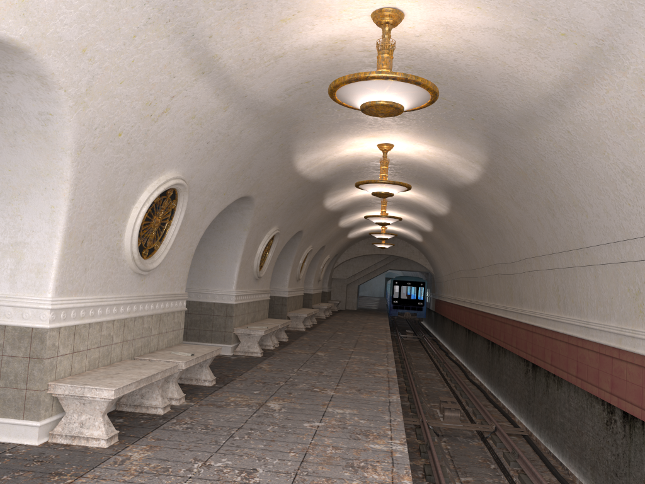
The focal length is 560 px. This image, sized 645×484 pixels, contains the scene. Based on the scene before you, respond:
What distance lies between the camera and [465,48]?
5558mm

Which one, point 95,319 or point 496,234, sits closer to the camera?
point 95,319

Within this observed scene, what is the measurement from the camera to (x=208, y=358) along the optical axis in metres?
7.27

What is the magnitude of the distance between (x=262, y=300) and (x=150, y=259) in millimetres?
6688

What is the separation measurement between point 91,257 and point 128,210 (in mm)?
685

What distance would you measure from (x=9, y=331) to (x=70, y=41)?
2574 mm

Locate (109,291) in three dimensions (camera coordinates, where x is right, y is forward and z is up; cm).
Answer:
(-221, 581, -51)

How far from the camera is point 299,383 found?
823 centimetres

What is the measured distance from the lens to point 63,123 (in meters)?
4.27

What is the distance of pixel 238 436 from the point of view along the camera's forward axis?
17.5 feet

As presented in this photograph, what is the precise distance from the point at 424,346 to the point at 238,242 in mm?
15995

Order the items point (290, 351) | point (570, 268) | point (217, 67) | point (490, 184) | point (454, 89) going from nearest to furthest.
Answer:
point (217, 67) < point (454, 89) < point (570, 268) < point (490, 184) < point (290, 351)

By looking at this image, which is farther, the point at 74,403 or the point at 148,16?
the point at 74,403

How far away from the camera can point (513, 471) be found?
8.05 meters

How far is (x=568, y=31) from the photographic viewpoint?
14.7 feet

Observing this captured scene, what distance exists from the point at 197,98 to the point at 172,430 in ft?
10.7

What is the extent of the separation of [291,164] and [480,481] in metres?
5.71

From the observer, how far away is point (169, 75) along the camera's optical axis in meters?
4.89

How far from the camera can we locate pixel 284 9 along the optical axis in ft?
15.9

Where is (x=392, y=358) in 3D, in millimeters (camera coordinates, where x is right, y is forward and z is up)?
(1450, 11637, -2434)

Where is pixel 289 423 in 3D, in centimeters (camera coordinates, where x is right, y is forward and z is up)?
(-35, 591, -192)

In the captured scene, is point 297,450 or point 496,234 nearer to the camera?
point 297,450

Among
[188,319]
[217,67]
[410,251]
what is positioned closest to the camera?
[217,67]
